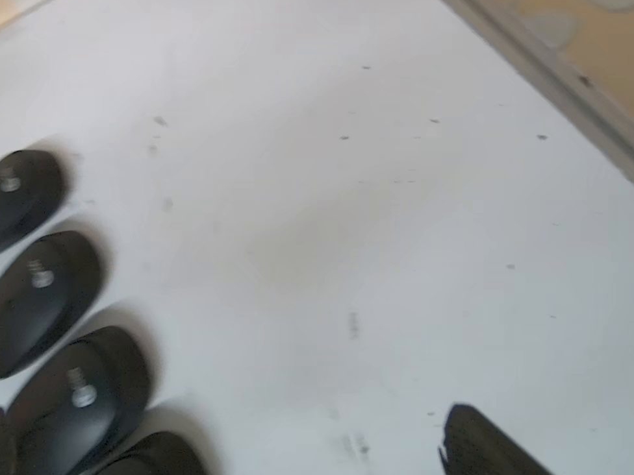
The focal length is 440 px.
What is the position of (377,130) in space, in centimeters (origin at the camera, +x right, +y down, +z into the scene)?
(3.8, -6.8, 30.3)

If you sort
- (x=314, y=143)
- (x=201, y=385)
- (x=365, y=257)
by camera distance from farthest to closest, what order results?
1. (x=314, y=143)
2. (x=365, y=257)
3. (x=201, y=385)

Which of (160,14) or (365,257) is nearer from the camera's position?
(365,257)

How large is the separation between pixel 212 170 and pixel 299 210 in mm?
68

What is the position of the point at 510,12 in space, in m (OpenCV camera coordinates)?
(0.137, -0.156, 0.345)

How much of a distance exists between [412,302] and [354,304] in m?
0.031

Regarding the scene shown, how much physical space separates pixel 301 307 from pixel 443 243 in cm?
8.9

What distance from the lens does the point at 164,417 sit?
0.804 feet

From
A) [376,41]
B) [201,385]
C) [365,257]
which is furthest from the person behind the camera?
[376,41]

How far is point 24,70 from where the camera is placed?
34.2cm

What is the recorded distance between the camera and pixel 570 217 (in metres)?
0.282

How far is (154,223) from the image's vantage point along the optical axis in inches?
11.17

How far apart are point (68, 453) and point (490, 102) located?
12.50 inches

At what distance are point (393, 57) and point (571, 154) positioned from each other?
0.122 meters

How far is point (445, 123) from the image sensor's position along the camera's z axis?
11.95 inches

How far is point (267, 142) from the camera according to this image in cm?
30.2

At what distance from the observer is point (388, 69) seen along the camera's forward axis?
1.049ft

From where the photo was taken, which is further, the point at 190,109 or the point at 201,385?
the point at 190,109

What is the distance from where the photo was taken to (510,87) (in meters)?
0.312

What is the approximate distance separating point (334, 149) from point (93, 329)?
0.192 m

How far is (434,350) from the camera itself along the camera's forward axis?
0.841ft

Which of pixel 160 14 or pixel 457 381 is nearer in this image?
pixel 457 381

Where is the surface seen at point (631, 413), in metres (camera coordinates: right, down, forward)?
(0.139, 0.073, 0.248)
